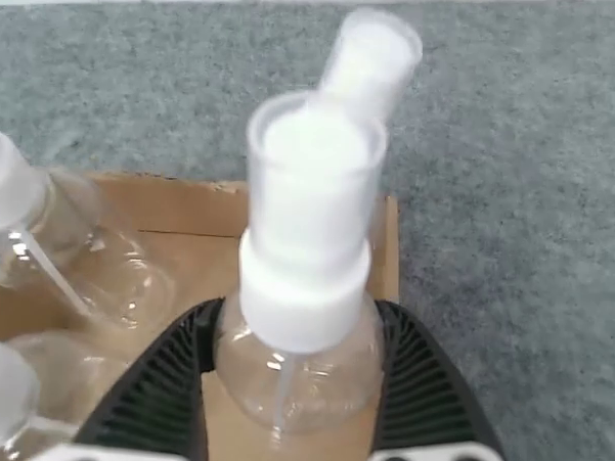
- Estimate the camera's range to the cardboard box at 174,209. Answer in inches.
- 11 inches.
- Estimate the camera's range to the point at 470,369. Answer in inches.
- 10 inches.
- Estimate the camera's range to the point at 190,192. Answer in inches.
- 10 inches.
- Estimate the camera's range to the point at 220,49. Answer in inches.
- 14 inches.
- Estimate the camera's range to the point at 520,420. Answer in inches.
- 9 inches.
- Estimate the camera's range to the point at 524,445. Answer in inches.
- 9 inches.
